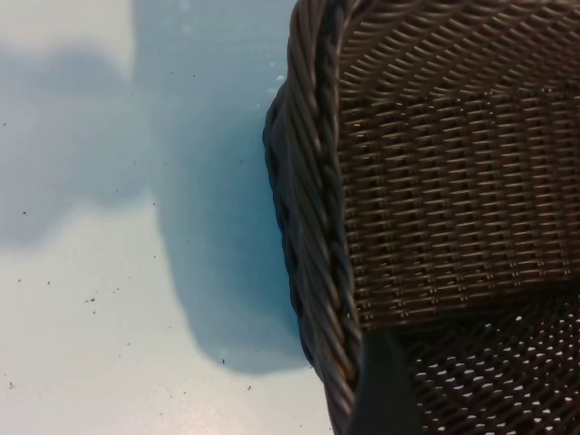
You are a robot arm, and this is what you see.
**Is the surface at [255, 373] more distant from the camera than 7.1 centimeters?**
yes

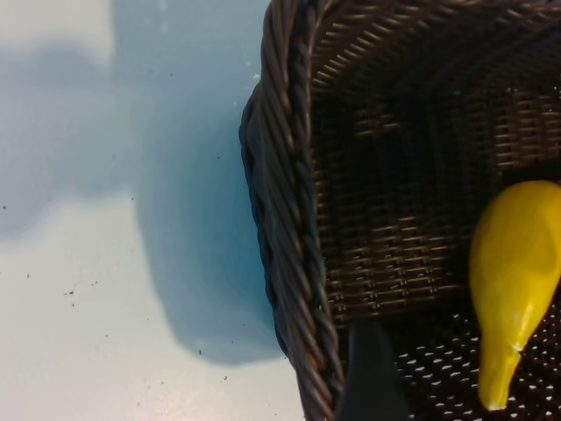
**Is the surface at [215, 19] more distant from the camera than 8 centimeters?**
yes

